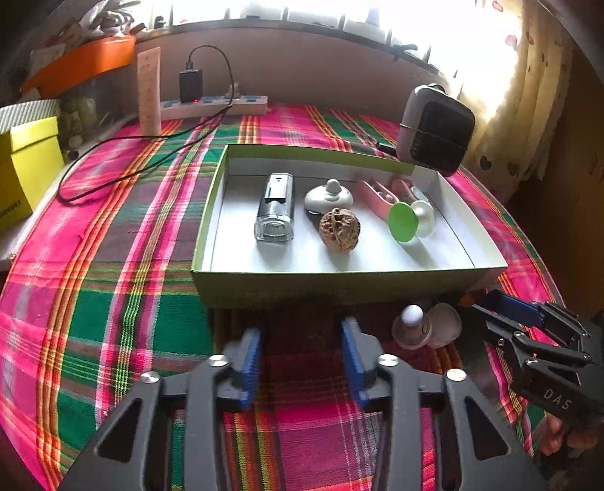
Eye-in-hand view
Can you tell if the point at (345, 241) is more than 30 centimeters away from the camera? Return a boolean.
Answer:
false
How far is the green box at (339, 291) to the plaid tablecloth at (113, 302)? Reply in plain English.
Answer:
Approximately 14 centimeters.
Estimate how far from the lens the plaid tablecloth at (113, 302) is. Reply in plain English.
Answer:
11 centimeters, roughly.
What distance separates the green-ended spool at (409, 221) from the camera? Reply in plain English.
Answer:
17 centimeters.
What is the depth value of the point at (378, 236)? Reply in plain English.
Answer:
Depth: 19 centimeters.
What is the direct line distance between the walnut at (338, 228) and the green-ended spool at (409, 221)? Reply in plain English.
Answer:
Best guess: 6 centimeters.
Which is farther out, the green box at (339, 291) or the walnut at (338, 228)? Reply in plain English.
Answer:
The walnut.
